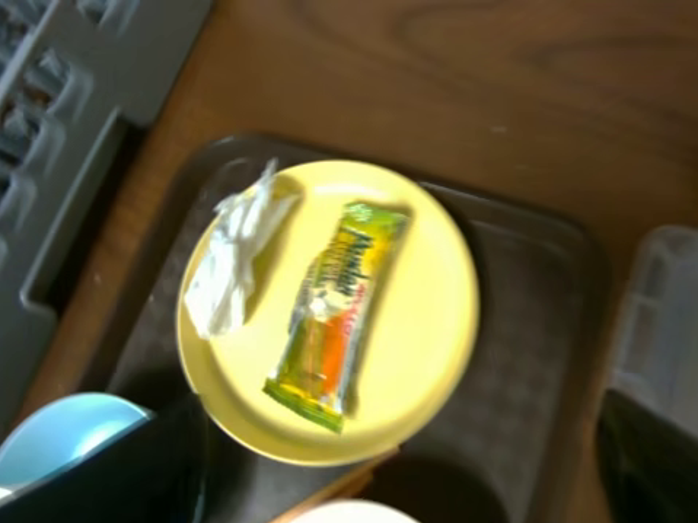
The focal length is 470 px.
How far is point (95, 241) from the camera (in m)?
0.347
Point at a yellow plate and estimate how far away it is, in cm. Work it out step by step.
Pixel: (423, 322)
Endpoints: (241, 442), (432, 199)
Apparent span = √((432 - 241)² + (442 - 199)²) = 309 px
Actual span ≈ 18.4 cm
Distance from the camera = focal length × actual span / apparent span = 470 × 18.4 / 309 = 28.0 cm
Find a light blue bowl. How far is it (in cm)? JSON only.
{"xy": [77, 423], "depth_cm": 27.7}
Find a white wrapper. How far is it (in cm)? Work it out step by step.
Pixel: (252, 213)
Endpoints: (199, 333), (275, 160)
Apparent span = √((275 - 199)² + (333 - 160)²) = 189 px
Actual span ≈ 11.9 cm
Distance from the camera = focal length × actual span / apparent span = 470 × 11.9 / 189 = 29.6 cm
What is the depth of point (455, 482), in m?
0.267
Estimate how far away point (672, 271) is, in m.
0.281
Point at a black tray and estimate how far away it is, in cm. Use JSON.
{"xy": [504, 429], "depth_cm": 27.1}
